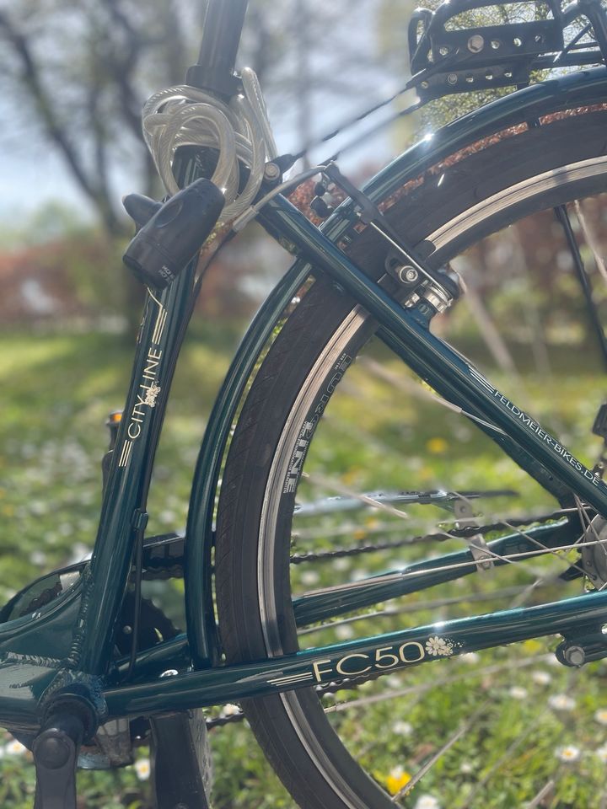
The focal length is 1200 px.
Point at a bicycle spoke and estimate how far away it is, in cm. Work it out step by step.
Pixel: (416, 608)
Edge pixels: (298, 630), (527, 588)
Span in pixels = √((527 - 298)² + (630 - 588)²) = 233 px
Actual span ≈ 22.4 cm
Distance = focal length · actual span / span in pixels = 1200 · 22.4 / 233 = 115.4 cm
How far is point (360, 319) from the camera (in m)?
0.942
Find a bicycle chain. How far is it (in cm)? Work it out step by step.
Pixel: (424, 538)
Edge pixels: (290, 561), (566, 513)
Span in pixels = √((566 - 290)² + (561 - 513)²) = 280 px
Actual span ≈ 25.0 cm
Distance = focal length · actual span / span in pixels = 1200 · 25.0 / 280 = 107.1 cm
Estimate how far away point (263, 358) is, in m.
0.953
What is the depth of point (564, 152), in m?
0.925
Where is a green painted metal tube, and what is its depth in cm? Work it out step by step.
Pixel: (422, 574)
Edge pixels: (296, 614), (572, 528)
Span in pixels = √((572 - 296)² + (614 - 528)²) = 289 px
Actual span ≈ 25.2 cm
Distance = focal length · actual span / span in pixels = 1200 · 25.2 / 289 = 104.6 cm
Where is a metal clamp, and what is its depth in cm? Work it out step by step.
Pixel: (475, 539)
Edge pixels: (458, 500), (488, 570)
Span in pixels = √((488 - 458)² + (570 - 500)²) = 76 px
Actual span ≈ 6.4 cm
Distance = focal length · actual span / span in pixels = 1200 · 6.4 / 76 = 101.1 cm
